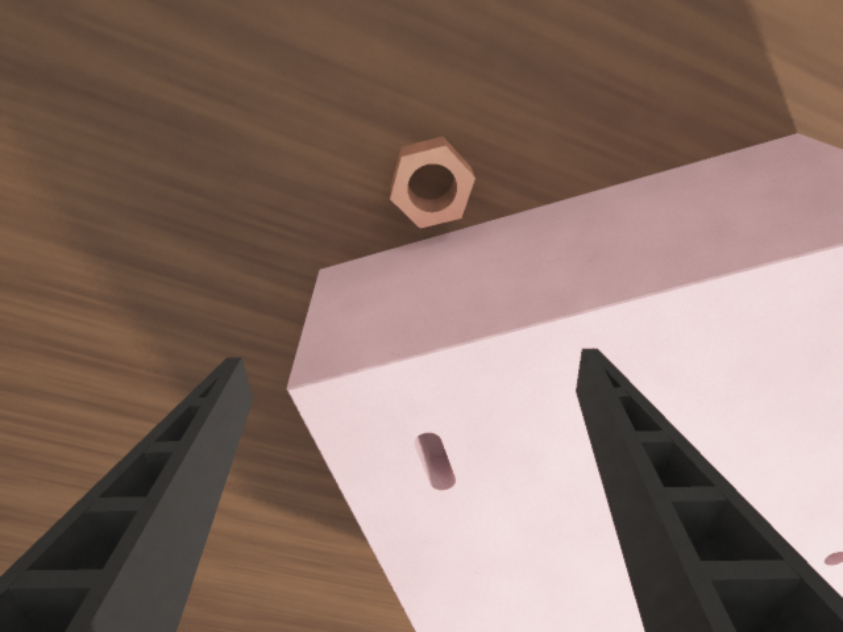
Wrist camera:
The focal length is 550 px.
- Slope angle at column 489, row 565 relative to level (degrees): 0 deg
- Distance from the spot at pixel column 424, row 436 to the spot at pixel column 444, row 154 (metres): 0.093 m
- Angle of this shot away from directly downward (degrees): 31 deg
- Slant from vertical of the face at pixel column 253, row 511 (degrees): 90 deg
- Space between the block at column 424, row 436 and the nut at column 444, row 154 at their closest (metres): 0.010 m
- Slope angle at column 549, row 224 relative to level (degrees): 90 deg
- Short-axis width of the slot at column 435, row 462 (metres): 0.008 m
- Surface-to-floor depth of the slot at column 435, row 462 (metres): 0.015 m
